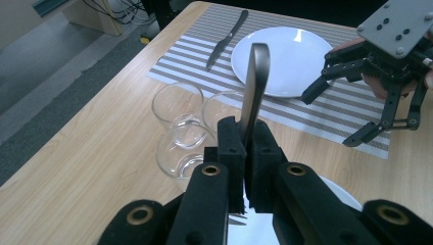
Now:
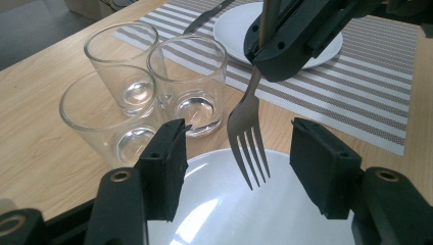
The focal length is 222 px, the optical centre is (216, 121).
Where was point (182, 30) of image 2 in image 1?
[204, 63]
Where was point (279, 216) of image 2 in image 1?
hidden
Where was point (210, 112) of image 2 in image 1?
hidden
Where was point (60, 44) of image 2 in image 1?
[107, 88]
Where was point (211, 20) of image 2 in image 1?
[226, 50]
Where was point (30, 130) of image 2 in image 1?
[112, 167]
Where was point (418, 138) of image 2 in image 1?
[398, 143]
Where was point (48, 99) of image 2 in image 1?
[116, 140]
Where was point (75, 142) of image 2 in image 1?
[149, 174]
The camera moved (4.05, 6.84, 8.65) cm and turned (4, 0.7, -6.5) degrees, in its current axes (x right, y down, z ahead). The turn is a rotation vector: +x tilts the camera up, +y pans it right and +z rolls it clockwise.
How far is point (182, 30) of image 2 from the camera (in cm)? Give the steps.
Match in image 1: (204, 63)
Lens distortion: small
Corrected for the turn = (204, 63) rotated by (-4, -0.7, 6.5) degrees = (207, 78)
Disparity in y = 78 - 30 = 48 px
Pixels from centre = 78 - 121 = -43 px
Depth = (focal length · move down - pixels from centre · move ahead) / disparity = (222 · 6.84 - (-43) · 8.65) / 48 = (1518.48 - (-371.95)) / 48 = 1890.43 / 48 = 39.4 cm
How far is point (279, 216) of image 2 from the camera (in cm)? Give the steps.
Match in image 1: hidden, so can't triangulate
Depth ≈ 18.4 cm
